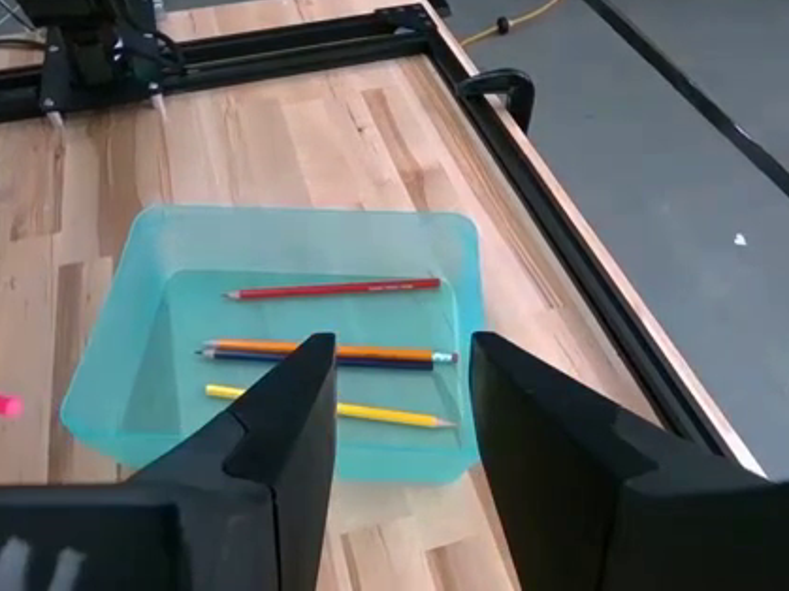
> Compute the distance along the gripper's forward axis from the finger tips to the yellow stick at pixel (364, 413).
26 cm
